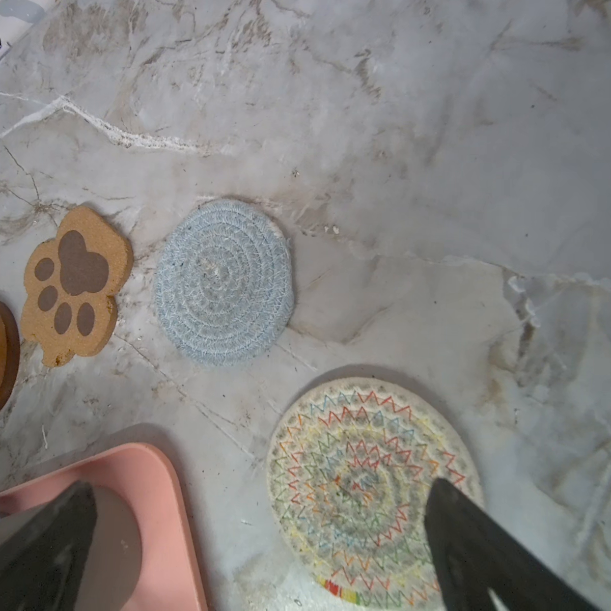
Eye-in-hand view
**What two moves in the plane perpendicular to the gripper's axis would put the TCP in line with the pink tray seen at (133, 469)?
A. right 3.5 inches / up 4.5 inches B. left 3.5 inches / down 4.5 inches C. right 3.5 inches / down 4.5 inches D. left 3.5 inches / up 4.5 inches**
B.

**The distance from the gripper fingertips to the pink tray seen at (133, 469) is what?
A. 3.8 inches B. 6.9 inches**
B.

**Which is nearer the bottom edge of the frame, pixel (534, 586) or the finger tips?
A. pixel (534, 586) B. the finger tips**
A.

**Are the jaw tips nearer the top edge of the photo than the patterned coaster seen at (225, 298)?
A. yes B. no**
B.

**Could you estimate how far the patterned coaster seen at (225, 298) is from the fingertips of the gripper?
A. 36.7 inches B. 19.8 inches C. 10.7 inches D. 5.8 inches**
D.

